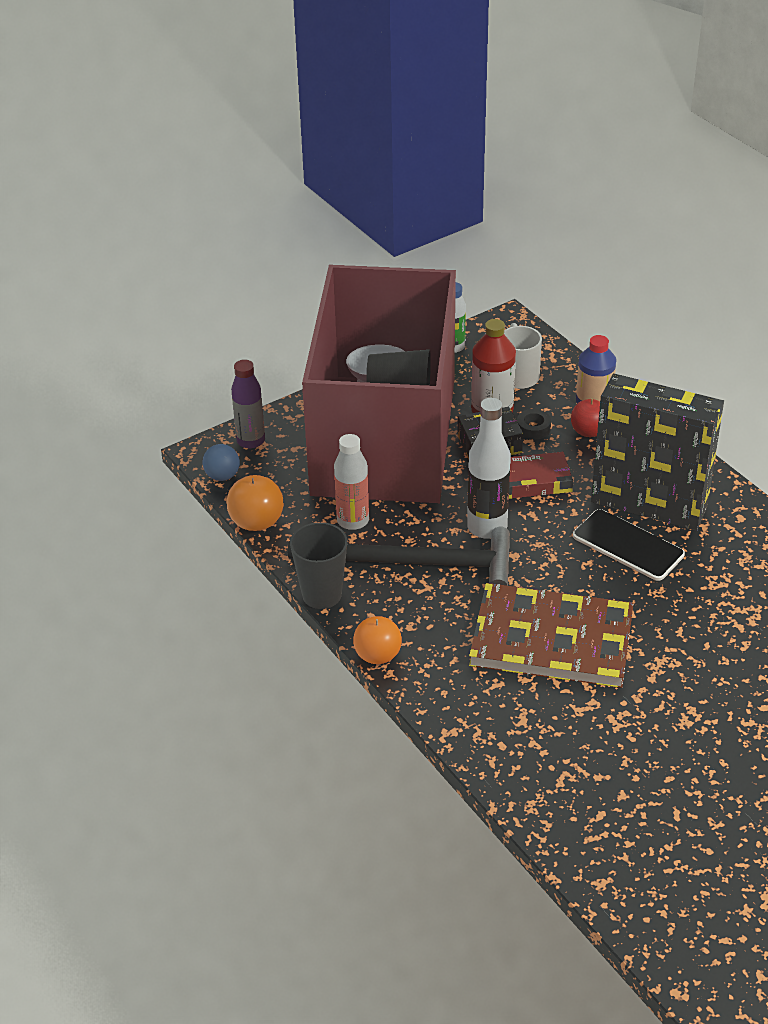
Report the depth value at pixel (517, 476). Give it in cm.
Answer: Approximately 247 cm.
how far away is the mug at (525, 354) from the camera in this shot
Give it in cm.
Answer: Approximately 262 cm.
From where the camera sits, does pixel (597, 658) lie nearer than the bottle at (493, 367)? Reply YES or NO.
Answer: YES.
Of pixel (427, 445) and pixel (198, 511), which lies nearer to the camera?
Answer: Pixel (427, 445).
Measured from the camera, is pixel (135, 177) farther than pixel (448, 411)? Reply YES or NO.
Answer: YES.
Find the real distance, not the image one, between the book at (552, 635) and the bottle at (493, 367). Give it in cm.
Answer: Approximately 50 cm.
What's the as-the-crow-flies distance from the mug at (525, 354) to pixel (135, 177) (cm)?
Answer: Approximately 210 cm.
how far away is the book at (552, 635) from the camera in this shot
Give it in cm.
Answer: Approximately 223 cm.
